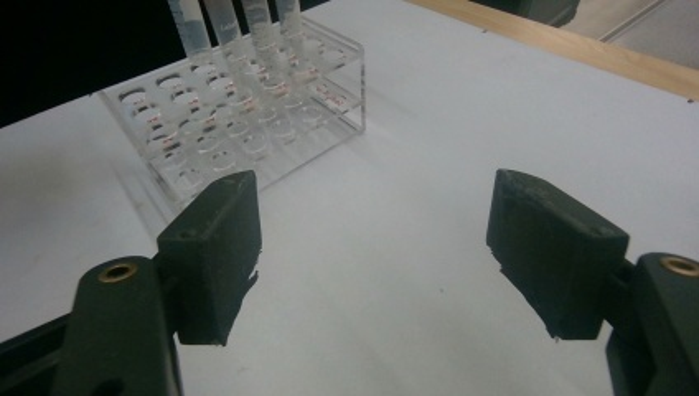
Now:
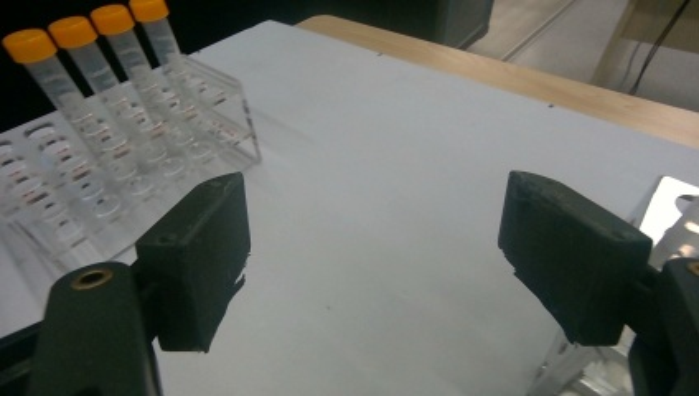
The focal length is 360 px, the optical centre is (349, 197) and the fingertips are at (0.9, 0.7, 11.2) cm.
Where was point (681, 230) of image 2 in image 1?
out of view
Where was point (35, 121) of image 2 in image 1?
[166, 68]
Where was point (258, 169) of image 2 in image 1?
[360, 139]
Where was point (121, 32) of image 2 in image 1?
out of view
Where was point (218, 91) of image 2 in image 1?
[339, 55]
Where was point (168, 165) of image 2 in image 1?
[278, 127]
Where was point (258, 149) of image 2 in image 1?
[364, 119]
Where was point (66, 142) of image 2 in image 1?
[195, 94]
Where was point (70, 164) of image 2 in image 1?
[197, 116]
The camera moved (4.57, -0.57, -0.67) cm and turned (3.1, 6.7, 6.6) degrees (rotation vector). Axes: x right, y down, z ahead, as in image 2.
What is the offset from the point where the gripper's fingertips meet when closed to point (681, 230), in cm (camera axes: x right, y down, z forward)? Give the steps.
In image 1: out of view, so can't triangulate
Estimated depth ≈ 14.4 cm
Right of the camera ≈ 13.5 cm
Down from the camera ≈ 1.3 cm
From the fingertips = (right, down, depth) − fingertips = (13.5, 1.3, 14.4) − (0.9, 0.7, 11.2) = (12.6, 0.6, 3.2) cm
Would the fingertips close on that exact spot? no
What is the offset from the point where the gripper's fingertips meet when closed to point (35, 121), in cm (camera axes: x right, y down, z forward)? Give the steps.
In image 1: (166, 68)
Lens distortion: small
With the camera's turn undone = (166, 68) rotated by (-3.1, -6.7, -6.6) degrees = (99, 107)
Parallax in x = 99 − 35 = 64 px
Pixels from centre = 99 − 349 = -250 px
Depth = (focal length × move right − pixels from centre × move ahead) / parallax = (360 × 4.57 − (-250) × (-0.67)) / 64 = (1645.2 − 167.5) / 64 = 1477.7 / 64 = 23.1 cm
Right of the camera ≈ -20.4 cm
Down from the camera ≈ -5.0 cm
From the fingertips = (right, down, depth) − fingertips = (-20.4, -5.0, 23.1) − (0.9, 0.7, 11.2) = (-21.3, -5.7, 11.9) cm
Would the fingertips close on that exact spot? no
